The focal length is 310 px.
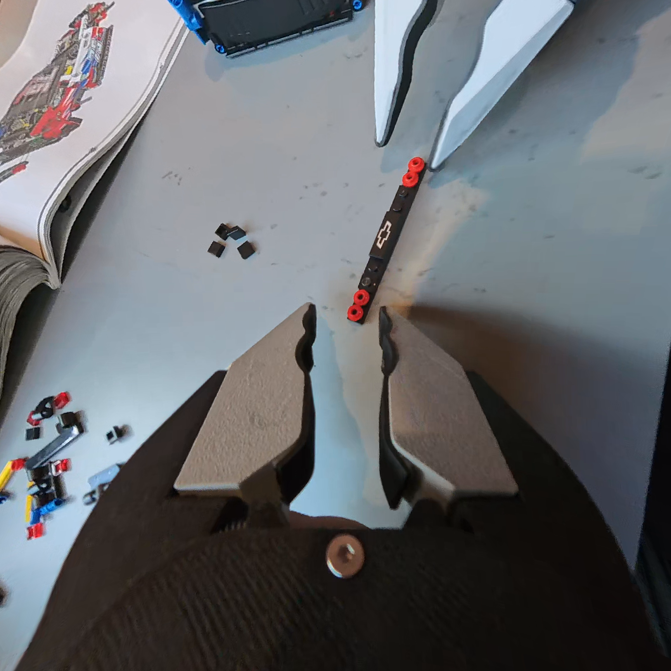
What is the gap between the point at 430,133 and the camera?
0.532 feet

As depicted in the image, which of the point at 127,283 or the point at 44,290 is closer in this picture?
the point at 127,283

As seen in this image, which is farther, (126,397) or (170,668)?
(126,397)

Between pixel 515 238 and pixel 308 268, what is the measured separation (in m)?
0.103

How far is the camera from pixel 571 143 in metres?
0.138

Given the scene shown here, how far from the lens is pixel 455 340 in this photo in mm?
141

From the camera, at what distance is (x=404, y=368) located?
9.4 cm

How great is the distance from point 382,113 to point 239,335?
132mm

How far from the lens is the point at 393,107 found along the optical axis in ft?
0.457

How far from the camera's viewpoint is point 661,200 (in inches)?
4.85

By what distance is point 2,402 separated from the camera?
0.763ft

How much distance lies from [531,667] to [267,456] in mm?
53

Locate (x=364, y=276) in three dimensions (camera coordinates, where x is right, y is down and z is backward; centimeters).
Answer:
(1.5, -3.0, -15.6)

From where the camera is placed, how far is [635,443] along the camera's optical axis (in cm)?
11.3

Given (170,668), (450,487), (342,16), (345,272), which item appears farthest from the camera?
(342,16)

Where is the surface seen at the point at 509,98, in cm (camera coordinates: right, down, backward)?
(8.7, -11.8, -15.1)

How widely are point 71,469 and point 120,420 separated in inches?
1.81

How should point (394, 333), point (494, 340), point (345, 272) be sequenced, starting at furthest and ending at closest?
point (345, 272) > point (494, 340) > point (394, 333)

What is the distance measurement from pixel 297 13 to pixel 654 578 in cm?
36.4

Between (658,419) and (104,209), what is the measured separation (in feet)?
1.099

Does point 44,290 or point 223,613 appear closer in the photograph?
point 223,613

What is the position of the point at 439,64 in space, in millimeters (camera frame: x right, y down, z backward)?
(57, -146, -167)

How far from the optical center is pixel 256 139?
0.655 ft
